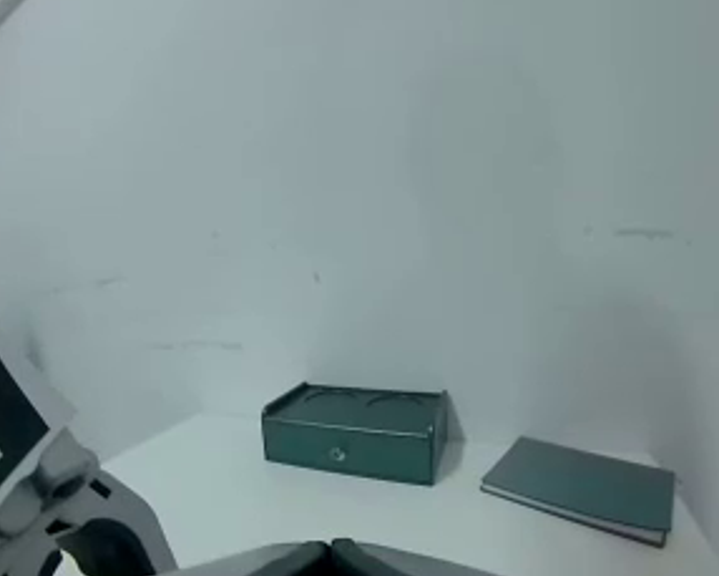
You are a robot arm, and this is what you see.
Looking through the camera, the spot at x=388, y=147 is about 611 millimetres away.
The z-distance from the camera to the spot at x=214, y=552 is 350 millimetres.
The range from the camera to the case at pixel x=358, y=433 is 480 millimetres.
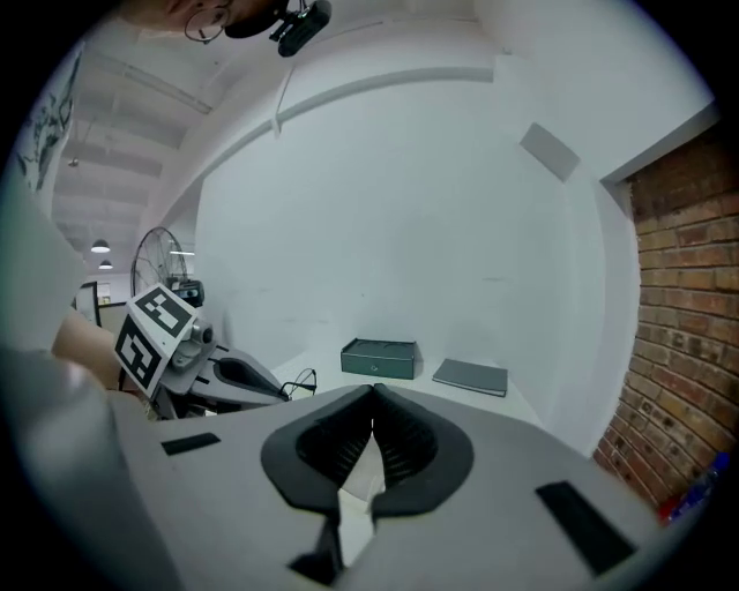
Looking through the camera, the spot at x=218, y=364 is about 163 millimetres away.
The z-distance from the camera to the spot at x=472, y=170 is 560 millimetres.
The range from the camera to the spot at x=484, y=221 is 567 millimetres.
